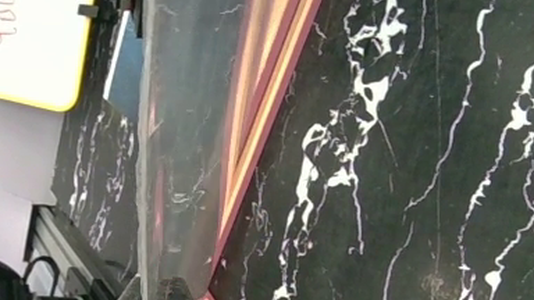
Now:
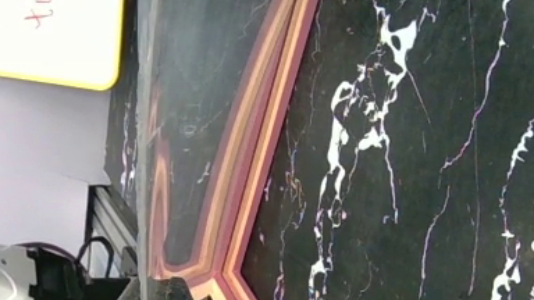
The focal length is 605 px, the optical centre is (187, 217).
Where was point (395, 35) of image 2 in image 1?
[368, 87]
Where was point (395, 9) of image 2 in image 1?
[369, 64]
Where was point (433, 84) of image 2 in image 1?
[401, 133]
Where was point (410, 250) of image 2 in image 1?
[374, 279]
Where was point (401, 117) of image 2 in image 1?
[370, 160]
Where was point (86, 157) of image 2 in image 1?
[33, 176]
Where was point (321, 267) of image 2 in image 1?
[285, 292]
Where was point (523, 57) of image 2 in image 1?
[483, 117]
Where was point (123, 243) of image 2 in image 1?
[67, 264]
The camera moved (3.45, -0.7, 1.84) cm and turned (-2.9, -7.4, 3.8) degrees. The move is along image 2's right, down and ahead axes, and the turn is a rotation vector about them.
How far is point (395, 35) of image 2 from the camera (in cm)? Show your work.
Match in image 1: (368, 87)
Lens distortion: small
With the camera's turn undone = (368, 87) rotated by (2.9, 7.4, -3.8) degrees = (449, 32)
Parallax in x = 449 − 395 = 54 px
Pixels from centre = 449 − 187 = 262 px
Depth = (focal length × move right − pixels from centre × move ahead) / parallax = (605 × 3.45 − 262 × 1.84) / 54 = (2087.25 − 482.08) / 54 = 1605.17 / 54 = 29.7 cm
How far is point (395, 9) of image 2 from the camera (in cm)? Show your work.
Match in image 1: (369, 64)
Lens distortion: small
With the camera's turn undone = (369, 64) rotated by (2.9, 7.4, -3.8) degrees = (449, 7)
Parallax in x = 449 − 395 = 54 px
Pixels from centre = 449 − 187 = 262 px
Depth = (focal length × move right − pixels from centre × move ahead) / parallax = (605 × 3.45 − 262 × 1.84) / 54 = (2087.25 − 482.08) / 54 = 1605.17 / 54 = 29.7 cm
